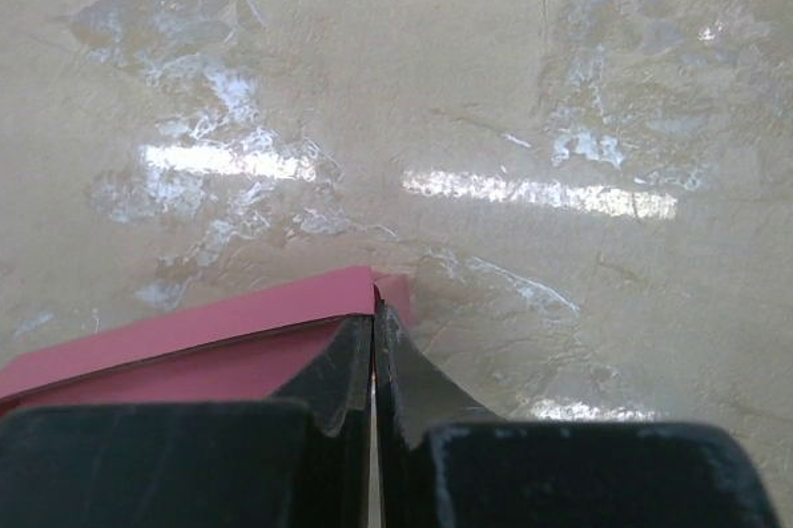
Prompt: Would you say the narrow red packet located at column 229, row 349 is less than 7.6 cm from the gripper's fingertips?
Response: yes

